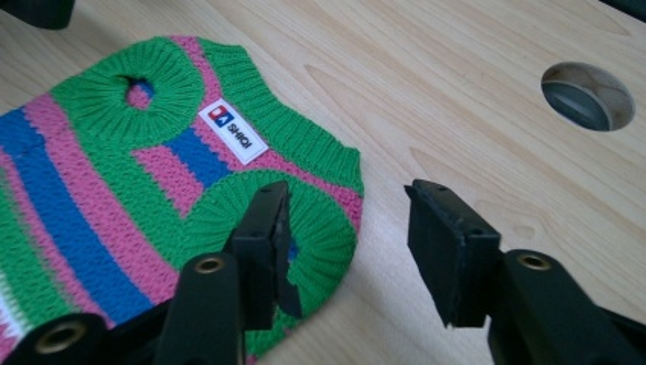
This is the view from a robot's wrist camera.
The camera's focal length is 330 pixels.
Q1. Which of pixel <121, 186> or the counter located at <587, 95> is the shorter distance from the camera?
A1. pixel <121, 186>

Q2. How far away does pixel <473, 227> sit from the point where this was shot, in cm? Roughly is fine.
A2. 7 centimetres

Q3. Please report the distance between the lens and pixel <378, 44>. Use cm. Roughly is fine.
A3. 20 centimetres

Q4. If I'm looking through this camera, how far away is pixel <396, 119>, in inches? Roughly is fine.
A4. 7 inches

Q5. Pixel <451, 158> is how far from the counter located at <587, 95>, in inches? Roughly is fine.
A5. 4 inches

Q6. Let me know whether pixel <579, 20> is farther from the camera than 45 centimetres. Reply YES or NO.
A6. NO

